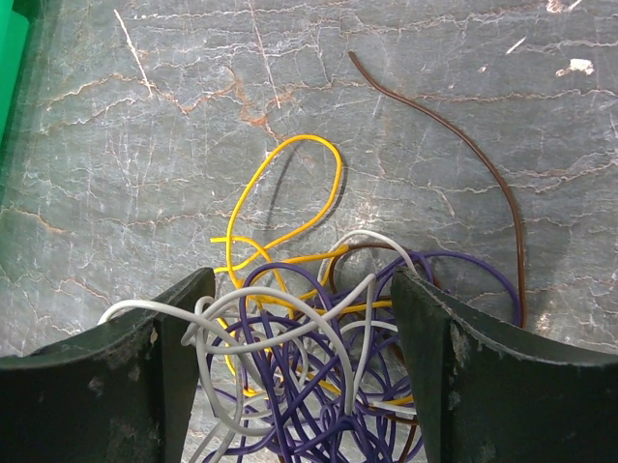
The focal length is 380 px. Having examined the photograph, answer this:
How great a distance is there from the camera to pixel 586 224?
132mm

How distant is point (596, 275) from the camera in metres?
0.131

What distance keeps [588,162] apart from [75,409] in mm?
163

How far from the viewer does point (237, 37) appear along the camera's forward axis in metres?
0.197

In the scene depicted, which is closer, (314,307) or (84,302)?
(314,307)

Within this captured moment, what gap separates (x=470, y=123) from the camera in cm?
14.9

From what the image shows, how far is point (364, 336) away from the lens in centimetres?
15.6

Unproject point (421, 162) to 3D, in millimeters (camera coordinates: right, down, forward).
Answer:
(46, -28, 157)

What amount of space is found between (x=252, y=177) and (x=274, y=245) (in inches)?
1.43

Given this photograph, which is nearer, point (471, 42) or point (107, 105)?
point (471, 42)

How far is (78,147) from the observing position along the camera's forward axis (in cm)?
25.1

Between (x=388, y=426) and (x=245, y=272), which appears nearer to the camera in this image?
(x=388, y=426)

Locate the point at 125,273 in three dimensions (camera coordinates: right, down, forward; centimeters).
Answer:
(-11.3, 2.6, 23.1)

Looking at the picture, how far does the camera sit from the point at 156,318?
9.6cm

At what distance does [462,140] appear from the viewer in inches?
5.90

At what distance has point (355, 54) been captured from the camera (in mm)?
169

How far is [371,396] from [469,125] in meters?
0.120

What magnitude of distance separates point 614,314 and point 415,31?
0.430 feet

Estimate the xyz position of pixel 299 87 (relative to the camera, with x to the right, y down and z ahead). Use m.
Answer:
(-0.005, -0.069, 0.181)

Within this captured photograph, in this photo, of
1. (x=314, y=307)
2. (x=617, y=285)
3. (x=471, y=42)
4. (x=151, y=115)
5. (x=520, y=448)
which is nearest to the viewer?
(x=520, y=448)

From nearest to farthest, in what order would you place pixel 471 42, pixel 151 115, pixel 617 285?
pixel 617 285, pixel 471 42, pixel 151 115

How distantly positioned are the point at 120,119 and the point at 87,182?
0.049 meters
